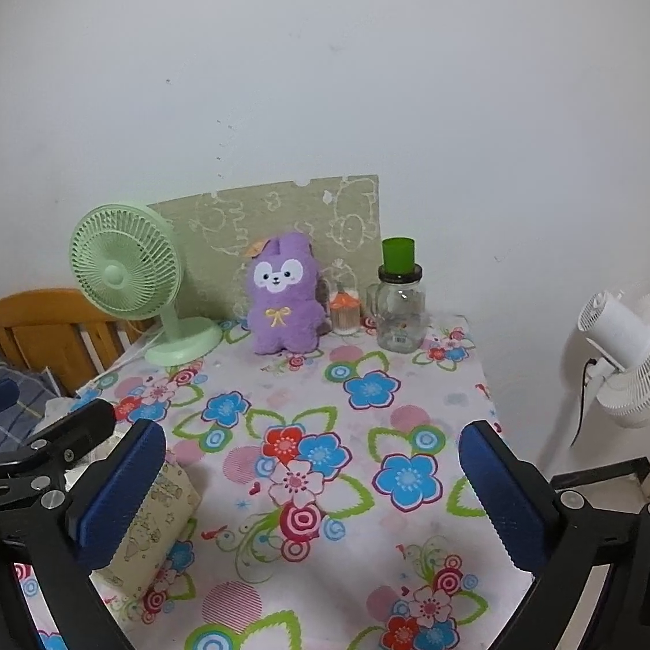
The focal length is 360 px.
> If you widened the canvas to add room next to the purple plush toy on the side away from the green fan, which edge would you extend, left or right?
right
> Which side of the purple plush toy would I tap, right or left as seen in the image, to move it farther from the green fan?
left
